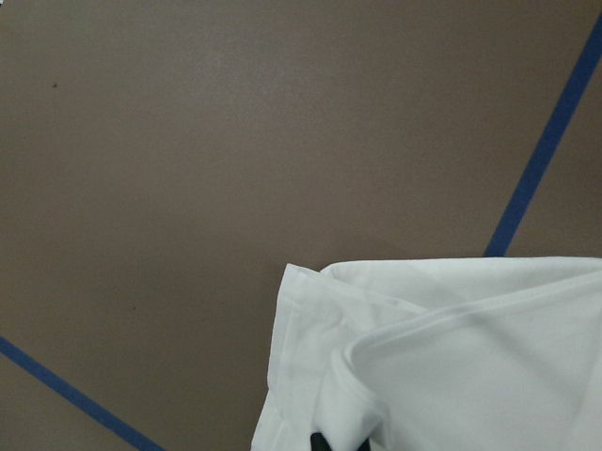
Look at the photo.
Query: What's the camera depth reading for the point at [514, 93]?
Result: The point at [514, 93] sits about 9.7 inches away.
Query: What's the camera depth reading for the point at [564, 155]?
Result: The point at [564, 155] sits about 9.3 inches away.
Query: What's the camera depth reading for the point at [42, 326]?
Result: The point at [42, 326] sits about 12.1 inches away.
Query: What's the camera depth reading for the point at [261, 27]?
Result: The point at [261, 27] sits about 11.3 inches away.
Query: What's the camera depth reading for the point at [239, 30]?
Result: The point at [239, 30] sits about 11.4 inches away.
